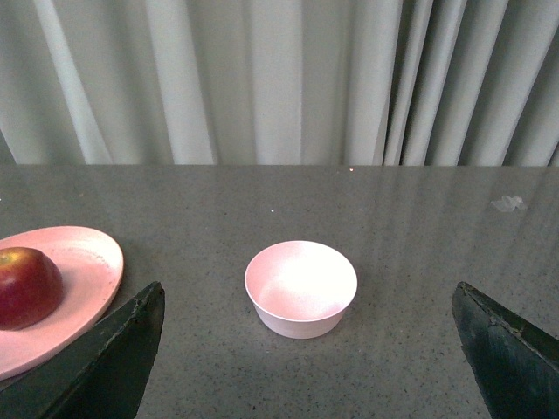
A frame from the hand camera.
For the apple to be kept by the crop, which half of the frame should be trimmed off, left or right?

right

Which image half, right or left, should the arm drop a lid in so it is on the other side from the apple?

right

